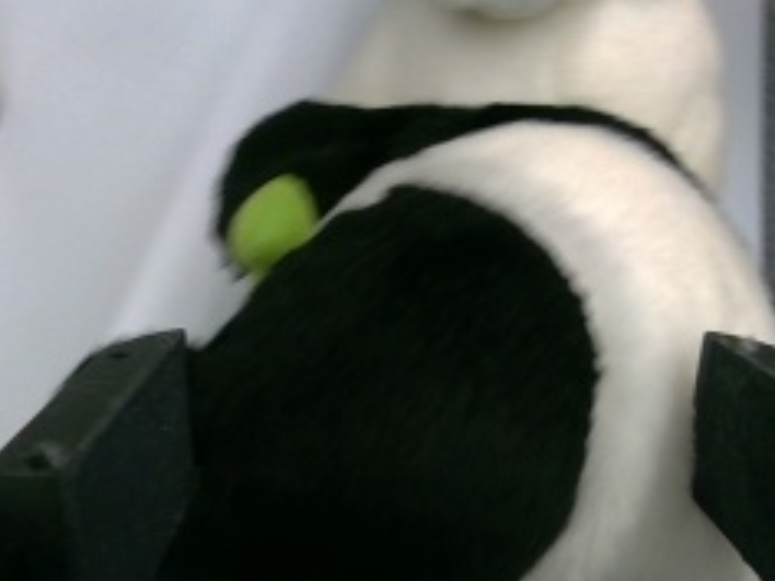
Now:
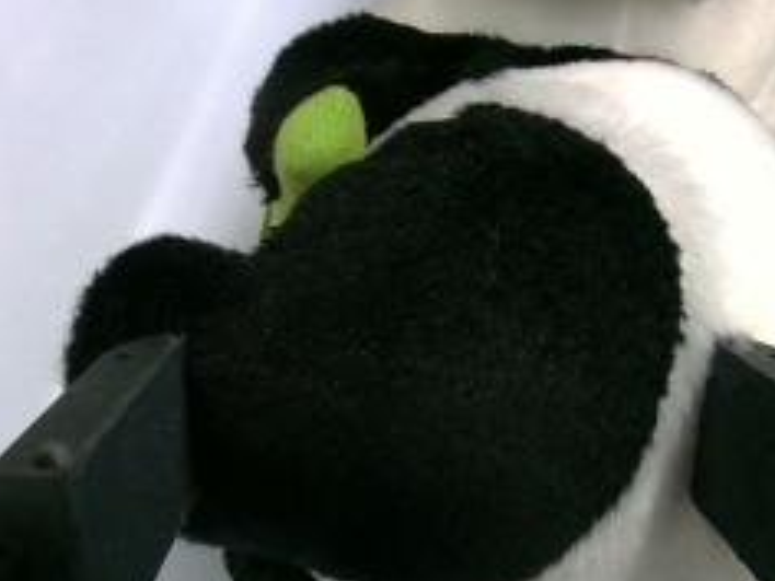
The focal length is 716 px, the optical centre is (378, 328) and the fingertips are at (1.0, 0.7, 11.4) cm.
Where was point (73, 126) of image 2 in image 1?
[90, 159]
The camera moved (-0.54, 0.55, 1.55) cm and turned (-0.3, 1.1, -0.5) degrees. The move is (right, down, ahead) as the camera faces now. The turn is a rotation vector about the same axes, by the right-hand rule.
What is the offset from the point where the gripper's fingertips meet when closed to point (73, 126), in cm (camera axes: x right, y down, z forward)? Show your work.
Match in image 1: (90, 159)
Lens distortion: small
Without the rotation = (90, 159) rotated by (0.3, -1.1, 0.5) degrees = (75, 151)
Disparity in y = 151 - 126 = 25 px
Pixels from centre = 151 - 328 = -177 px
Depth = (focal length · move down - pixels from centre · move ahead) / disparity = (716 · 0.55 - (-177) · 1.55) / 25 = (393.8 - (-274.35)) / 25 = 668.15 / 25 = 26.7 cm
Right of the camera = (x - centre x) · depth / focal length = (73 - 378) · 26.7 / 716 = -11.4 cm
Down from the camera = (y - centre y) · depth / focal length = (126 - 328) · 26.7 / 716 = -7.5 cm
Offset = (right, down, depth) - fingertips = (-11.4, -7.5, 26.7) - (1.0, 0.7, 11.4) = (-12.4, -8.2, 15.3) cm
Between the fingers? no
